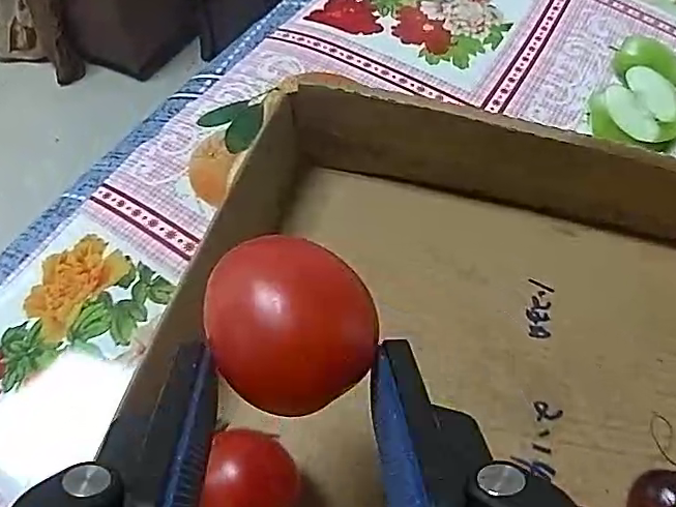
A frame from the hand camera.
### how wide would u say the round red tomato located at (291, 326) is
3.0cm wide.

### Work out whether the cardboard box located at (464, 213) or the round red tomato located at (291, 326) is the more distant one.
The cardboard box is deeper.

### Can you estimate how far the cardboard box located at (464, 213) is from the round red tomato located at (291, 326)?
Looks like 13.8cm.

